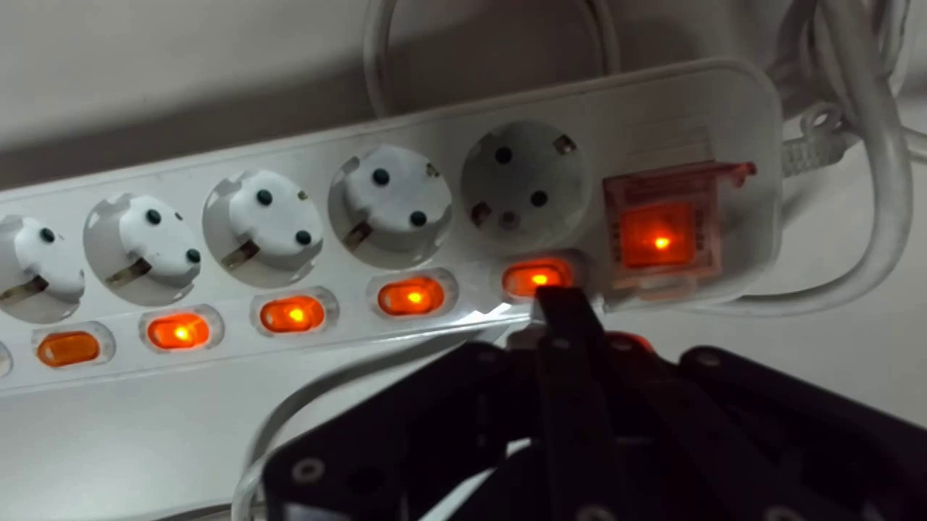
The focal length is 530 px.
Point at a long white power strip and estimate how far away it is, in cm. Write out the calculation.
Position in the image: (442, 196)
Opposite edges: (373, 122), (401, 336)
Size in pixels = √((401 − 373)² + (336 − 122)²) = 216 px
Real size ≈ 7.2 cm
Depth = focal length × real size / size in pixels = 530 × 7.2 / 216 = 17.7 cm
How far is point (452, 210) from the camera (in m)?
0.168
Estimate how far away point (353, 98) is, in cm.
20.2
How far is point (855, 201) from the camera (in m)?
0.222
